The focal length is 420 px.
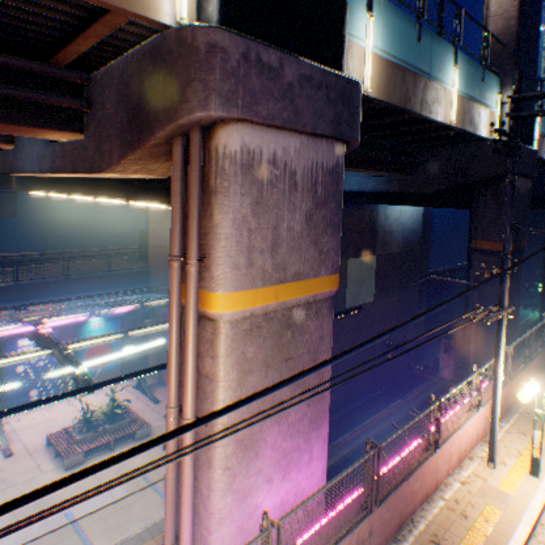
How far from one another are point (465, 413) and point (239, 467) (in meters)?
6.77

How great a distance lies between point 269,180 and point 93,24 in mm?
3666

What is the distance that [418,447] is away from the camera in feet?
32.8

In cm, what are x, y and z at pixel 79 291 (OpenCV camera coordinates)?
(-1139, 91, 2706)

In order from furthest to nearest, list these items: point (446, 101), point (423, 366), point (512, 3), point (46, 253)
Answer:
point (46, 253) → point (423, 366) → point (512, 3) → point (446, 101)

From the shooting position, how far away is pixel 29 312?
21.8 meters

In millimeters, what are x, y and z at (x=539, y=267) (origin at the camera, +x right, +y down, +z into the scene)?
(37127, -638, 54718)

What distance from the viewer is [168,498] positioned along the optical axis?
27.3 ft

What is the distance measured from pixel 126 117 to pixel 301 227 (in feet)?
12.4

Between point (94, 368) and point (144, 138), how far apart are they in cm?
2429

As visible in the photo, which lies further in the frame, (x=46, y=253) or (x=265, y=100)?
(x=46, y=253)

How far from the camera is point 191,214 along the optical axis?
22.8ft

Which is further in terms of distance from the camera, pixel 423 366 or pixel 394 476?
pixel 423 366

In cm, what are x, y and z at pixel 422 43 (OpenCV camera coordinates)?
(440, -673, 1118)

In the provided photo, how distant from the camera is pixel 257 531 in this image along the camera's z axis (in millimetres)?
8618

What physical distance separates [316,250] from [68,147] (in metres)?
6.20

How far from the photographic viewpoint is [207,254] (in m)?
7.14

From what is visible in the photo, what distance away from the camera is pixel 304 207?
7.96 m

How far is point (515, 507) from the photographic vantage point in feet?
31.2

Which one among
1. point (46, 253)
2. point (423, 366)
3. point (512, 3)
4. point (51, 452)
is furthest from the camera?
point (46, 253)

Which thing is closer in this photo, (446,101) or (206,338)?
(206,338)

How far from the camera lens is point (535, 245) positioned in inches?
2151

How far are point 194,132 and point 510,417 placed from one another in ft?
42.1
